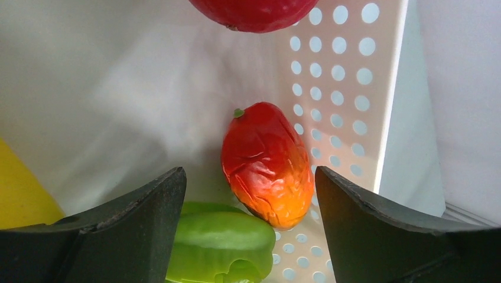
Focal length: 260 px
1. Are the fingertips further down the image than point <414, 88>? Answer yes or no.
Yes.
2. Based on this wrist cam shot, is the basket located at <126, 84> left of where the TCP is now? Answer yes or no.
yes
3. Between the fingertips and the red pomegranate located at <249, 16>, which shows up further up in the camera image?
The red pomegranate located at <249, 16> is further up in the camera image.
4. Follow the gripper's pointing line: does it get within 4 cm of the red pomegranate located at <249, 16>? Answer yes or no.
no
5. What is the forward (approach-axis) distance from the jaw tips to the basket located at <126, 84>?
Around 2.2 cm forward.
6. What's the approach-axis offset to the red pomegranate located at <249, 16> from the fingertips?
1.9 cm along the approach axis.
